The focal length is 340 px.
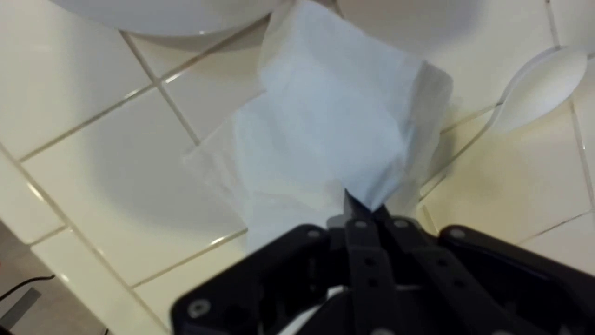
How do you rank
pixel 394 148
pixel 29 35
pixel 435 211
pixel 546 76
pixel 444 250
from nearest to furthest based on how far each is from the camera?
1. pixel 444 250
2. pixel 394 148
3. pixel 29 35
4. pixel 546 76
5. pixel 435 211

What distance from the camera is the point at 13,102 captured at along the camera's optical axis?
0.639 ft

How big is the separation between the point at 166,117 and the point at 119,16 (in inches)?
2.30

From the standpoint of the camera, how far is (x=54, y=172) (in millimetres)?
211

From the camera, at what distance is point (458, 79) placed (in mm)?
207

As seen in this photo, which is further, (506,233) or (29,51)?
(506,233)

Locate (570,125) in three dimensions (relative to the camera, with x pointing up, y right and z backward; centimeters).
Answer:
(2.8, 17.7, -22.3)

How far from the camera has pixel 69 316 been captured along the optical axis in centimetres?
121.8

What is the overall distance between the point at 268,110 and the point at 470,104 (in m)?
0.126

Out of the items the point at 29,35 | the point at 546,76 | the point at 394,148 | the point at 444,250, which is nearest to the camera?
the point at 444,250

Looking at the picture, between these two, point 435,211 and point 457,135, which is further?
point 435,211

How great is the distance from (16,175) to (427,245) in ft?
0.786

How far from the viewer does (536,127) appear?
22.2 cm

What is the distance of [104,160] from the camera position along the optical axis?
0.211m

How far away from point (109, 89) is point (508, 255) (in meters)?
0.209

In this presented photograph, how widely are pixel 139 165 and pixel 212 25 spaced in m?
0.101

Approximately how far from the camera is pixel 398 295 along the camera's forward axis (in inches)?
3.33

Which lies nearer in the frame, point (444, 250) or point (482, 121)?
point (444, 250)

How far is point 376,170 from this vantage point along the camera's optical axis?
14.8 centimetres

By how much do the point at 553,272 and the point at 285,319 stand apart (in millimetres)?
80

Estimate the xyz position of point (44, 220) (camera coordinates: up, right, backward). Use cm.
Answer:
(-3.4, -16.6, -22.3)

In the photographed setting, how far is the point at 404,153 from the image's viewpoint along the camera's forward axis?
0.144 meters

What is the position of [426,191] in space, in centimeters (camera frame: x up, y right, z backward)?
(-1.6, 8.7, -23.4)
